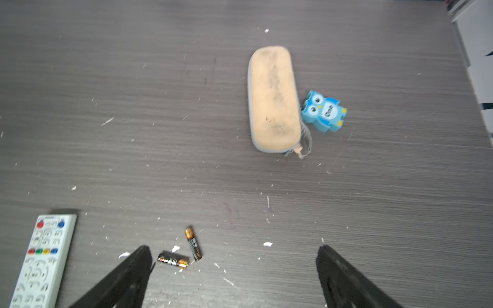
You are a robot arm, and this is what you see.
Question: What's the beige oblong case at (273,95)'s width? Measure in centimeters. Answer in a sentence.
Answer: The beige oblong case at (273,95) measures 7.8 cm across.

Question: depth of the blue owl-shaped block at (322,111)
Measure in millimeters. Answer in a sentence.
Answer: The blue owl-shaped block at (322,111) lies at roughly 293 mm from the camera.

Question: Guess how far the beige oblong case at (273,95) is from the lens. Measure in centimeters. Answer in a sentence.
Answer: Measured from the camera, the beige oblong case at (273,95) is 27.1 cm away.

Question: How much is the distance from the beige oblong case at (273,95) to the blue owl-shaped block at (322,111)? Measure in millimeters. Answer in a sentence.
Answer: distance from the beige oblong case at (273,95) to the blue owl-shaped block at (322,111) is roughly 94 mm

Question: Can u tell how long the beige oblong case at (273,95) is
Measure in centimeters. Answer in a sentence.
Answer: The true length of the beige oblong case at (273,95), not its pixel size, is 17.6 cm.

